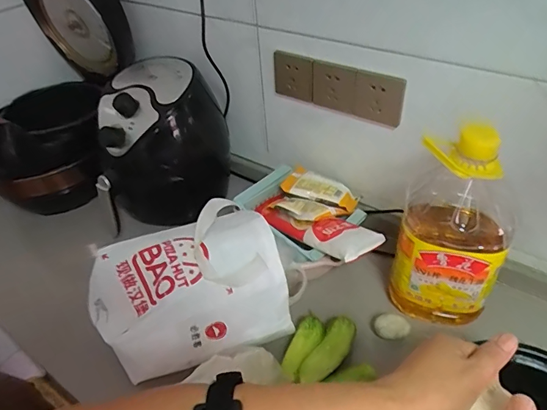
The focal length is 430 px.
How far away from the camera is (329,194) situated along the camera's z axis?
81.5 cm

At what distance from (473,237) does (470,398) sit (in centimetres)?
30.9

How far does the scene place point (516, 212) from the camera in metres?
0.708

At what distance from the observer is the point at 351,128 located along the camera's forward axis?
819 millimetres

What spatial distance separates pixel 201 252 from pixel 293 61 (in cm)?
40.6

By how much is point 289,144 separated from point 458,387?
68.6cm

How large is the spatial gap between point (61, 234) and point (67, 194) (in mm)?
140

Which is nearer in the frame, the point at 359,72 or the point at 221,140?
the point at 359,72

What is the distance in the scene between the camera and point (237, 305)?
2.087 feet

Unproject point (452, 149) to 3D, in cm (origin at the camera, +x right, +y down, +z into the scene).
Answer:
(24.9, -7.8, 59.5)

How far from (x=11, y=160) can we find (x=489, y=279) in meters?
0.978

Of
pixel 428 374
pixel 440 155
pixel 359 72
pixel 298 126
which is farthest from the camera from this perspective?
pixel 298 126

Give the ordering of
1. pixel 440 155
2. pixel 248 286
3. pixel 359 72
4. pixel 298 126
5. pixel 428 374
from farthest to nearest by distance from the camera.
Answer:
pixel 298 126, pixel 359 72, pixel 248 286, pixel 440 155, pixel 428 374

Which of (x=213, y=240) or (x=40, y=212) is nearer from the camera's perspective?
(x=213, y=240)

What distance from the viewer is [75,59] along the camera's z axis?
1.053 meters

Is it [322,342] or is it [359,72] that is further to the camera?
[359,72]

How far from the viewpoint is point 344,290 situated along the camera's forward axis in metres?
0.804

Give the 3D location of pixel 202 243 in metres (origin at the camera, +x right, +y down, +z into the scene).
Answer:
(-0.104, 0.057, 0.623)

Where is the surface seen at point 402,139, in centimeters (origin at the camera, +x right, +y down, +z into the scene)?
(22.8, -11.6, 75.3)

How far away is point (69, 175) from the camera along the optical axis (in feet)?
3.067

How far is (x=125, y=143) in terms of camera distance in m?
0.804

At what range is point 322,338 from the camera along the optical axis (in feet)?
2.180

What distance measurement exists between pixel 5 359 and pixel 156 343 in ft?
3.021
